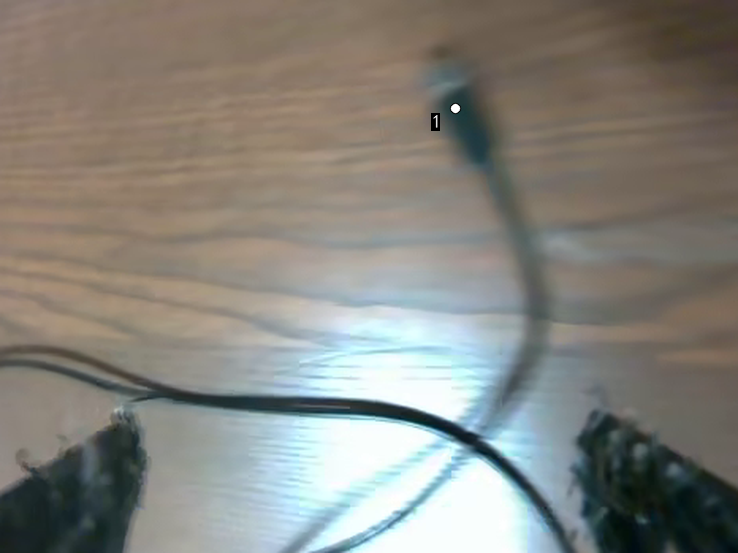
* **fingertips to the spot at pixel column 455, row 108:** 15.4 cm.
